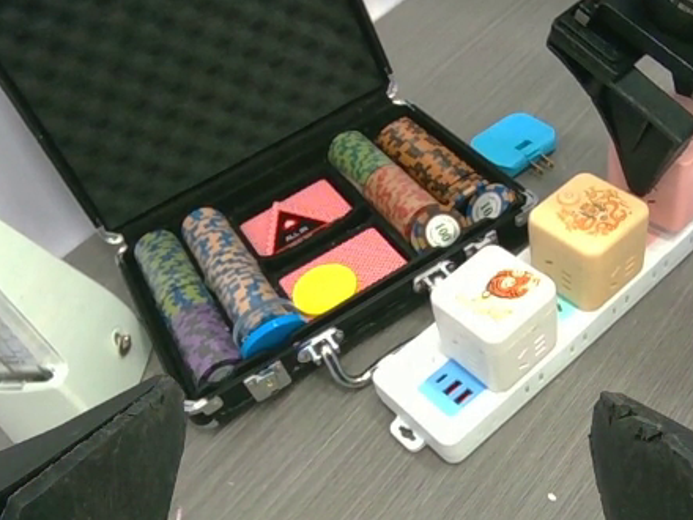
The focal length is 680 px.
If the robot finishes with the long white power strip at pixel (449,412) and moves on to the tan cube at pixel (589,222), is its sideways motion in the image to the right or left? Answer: right
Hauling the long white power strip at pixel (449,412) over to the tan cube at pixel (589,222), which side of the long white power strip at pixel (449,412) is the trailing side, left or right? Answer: left
